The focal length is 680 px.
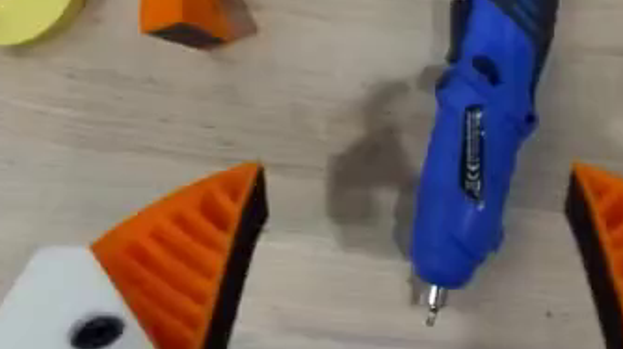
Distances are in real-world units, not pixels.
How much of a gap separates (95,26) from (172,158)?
0.285ft

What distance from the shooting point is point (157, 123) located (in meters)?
0.404

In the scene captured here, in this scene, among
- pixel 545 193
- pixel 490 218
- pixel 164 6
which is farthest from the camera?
pixel 545 193

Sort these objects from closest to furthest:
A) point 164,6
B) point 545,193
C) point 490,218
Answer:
point 164,6 → point 490,218 → point 545,193

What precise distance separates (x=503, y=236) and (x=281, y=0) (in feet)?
0.593

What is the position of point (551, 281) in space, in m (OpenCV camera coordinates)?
(0.138, 0.062, 0.381)

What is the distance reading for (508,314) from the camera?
0.386 meters

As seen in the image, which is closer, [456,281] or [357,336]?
[456,281]

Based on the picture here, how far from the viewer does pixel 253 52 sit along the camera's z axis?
39.2 cm

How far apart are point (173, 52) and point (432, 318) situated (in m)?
0.208

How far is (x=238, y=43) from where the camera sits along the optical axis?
39.3cm

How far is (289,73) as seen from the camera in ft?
1.281

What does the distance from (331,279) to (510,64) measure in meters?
0.160

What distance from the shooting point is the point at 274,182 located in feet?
1.305

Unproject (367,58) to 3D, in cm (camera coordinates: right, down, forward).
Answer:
(3.2, -6.6, 38.3)

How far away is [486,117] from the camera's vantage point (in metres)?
0.336

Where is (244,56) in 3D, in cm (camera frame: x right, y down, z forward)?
(-3.7, -6.8, 39.3)

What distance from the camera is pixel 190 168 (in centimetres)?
40.3

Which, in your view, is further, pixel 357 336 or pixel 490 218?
pixel 357 336

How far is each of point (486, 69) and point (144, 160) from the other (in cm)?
20.2

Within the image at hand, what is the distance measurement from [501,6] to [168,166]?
0.207 meters

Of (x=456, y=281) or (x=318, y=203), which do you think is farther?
(x=318, y=203)

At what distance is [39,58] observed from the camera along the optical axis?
409 mm
